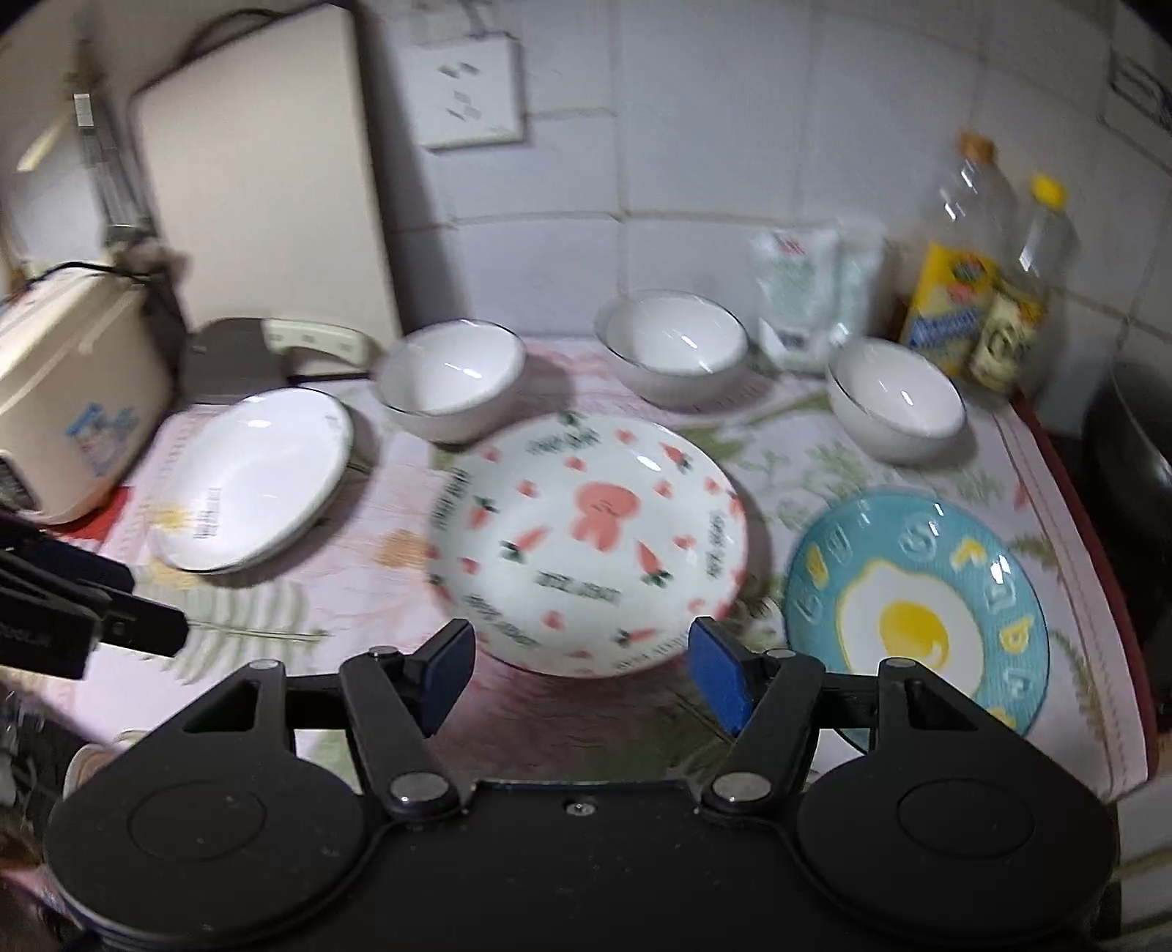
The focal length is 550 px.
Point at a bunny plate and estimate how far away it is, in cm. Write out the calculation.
Location: (587, 537)
Endpoints: (427, 534), (748, 557)
Size in the image = √((748 − 427)² + (557 − 534)²) = 322 px
Real size ≈ 19.6 cm
Depth = focal length × real size ÷ size in the image = 550 × 19.6 ÷ 322 = 33.5 cm
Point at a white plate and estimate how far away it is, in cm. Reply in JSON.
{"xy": [253, 487], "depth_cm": 41.3}
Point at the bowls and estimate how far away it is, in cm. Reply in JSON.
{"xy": [450, 381], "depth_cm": 44.7}
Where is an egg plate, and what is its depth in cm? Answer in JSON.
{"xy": [915, 603], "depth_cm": 30.6}
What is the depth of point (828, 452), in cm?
40.1
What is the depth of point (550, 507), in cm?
37.3
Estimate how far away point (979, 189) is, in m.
0.294
